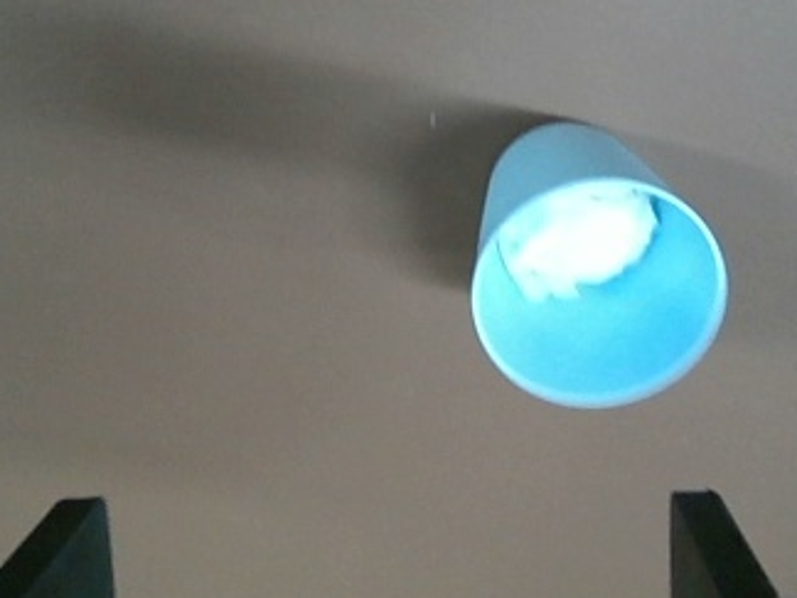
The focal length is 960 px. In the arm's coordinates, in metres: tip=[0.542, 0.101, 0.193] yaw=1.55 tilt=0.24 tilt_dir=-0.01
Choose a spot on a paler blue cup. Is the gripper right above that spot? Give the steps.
Paler blue cup: pixel (611, 345)
Where the gripper would land: (419, 134)
Offset right in the picture ≈ 0.063 m
Offset up in the picture ≈ -0.055 m
Picture right, in the arm's axes = (cos(yaw), sin(yaw)) = (cos(1.55), sin(1.55)) = (0.021, 1.000)
Picture up, in the arm's axes = (-sin(yaw), cos(yaw)) = (-1.000, 0.021)
Move = offset right × picture right + offset up × picture up = 0.063 × (0.021, 1.000) + (-0.055) × (-1.000, 0.021) = (0.056, 0.062) m
Goal = tip + move = (0.542, 0.101) + (0.056, 0.062) = (0.598, 0.163) m
Length of the move = √(0.056² + 0.062²) = 0.084 m
Lined up (within 0.02 m)? 0.084 ≥ 0.02, so no
